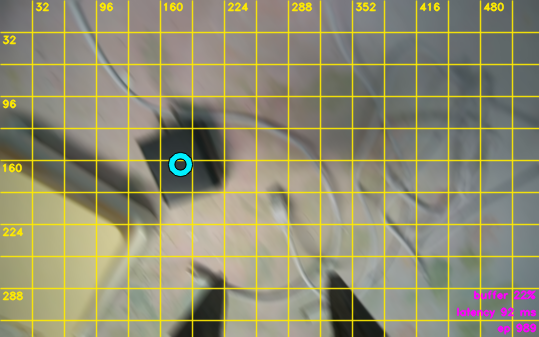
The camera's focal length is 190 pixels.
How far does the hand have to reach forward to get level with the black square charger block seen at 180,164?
~0.068 m

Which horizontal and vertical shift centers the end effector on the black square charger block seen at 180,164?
0.070 m to the left, 0.031 m up

